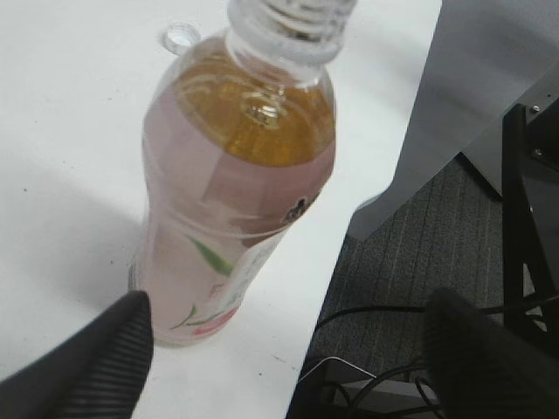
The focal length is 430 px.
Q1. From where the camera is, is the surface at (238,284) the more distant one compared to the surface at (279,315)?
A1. No

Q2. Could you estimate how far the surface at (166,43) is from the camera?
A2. 15.1 in

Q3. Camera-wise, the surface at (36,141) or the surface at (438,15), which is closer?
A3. The surface at (36,141)

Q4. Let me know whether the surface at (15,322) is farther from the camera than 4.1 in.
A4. Yes

